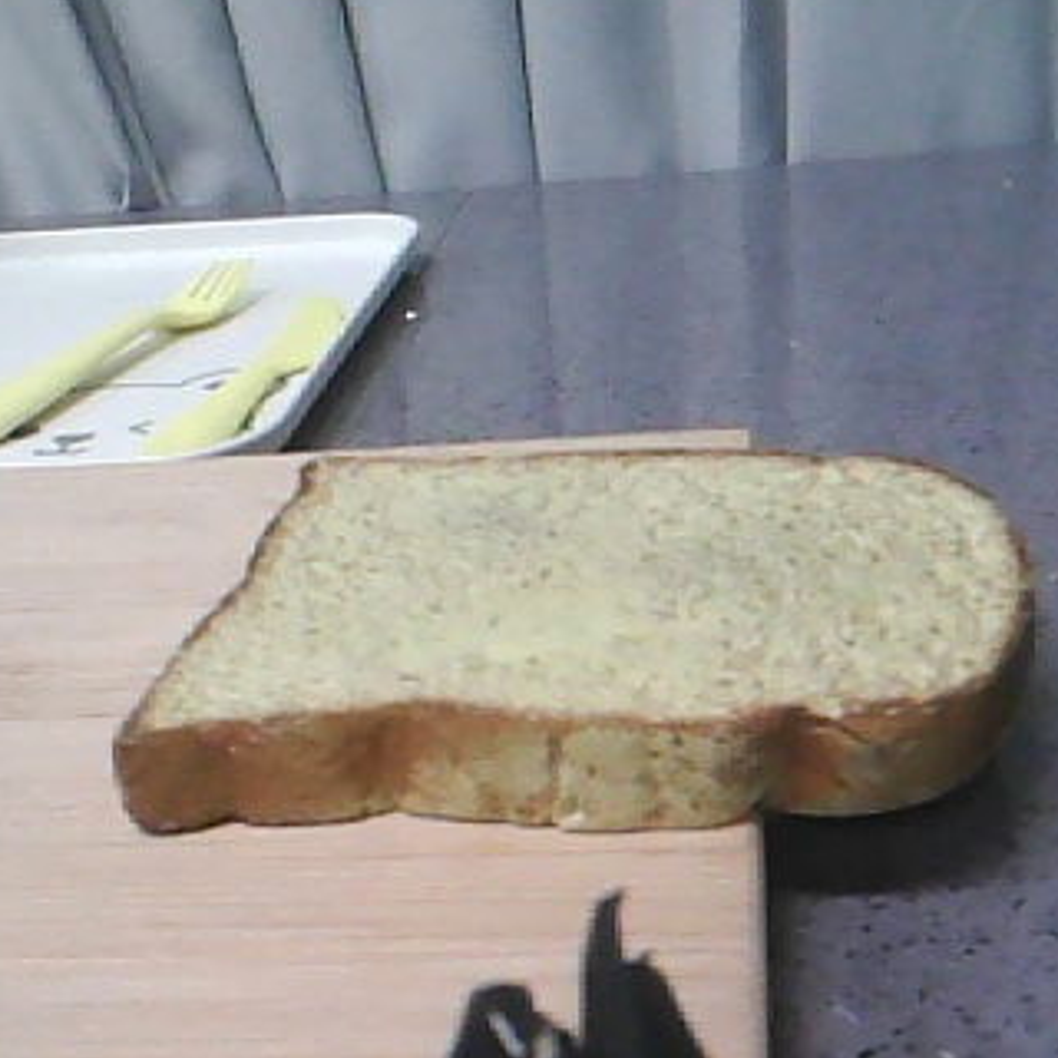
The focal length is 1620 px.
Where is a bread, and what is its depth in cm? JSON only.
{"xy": [600, 643], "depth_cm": 26.4}
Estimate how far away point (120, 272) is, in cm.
63.2
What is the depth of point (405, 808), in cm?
25.5
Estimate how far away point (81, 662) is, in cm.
31.3
